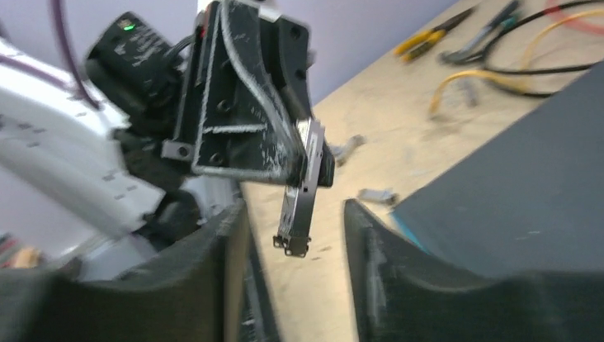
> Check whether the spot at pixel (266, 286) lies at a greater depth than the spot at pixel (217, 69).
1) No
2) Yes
2) Yes
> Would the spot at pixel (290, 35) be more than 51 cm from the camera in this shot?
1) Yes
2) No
2) No
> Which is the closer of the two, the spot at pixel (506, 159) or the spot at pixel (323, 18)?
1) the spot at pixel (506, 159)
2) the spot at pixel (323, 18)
1) the spot at pixel (506, 159)
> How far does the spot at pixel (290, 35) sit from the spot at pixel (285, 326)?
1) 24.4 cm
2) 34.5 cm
2) 34.5 cm
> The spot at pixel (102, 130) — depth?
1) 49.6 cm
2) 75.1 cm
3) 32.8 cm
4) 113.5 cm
3) 32.8 cm
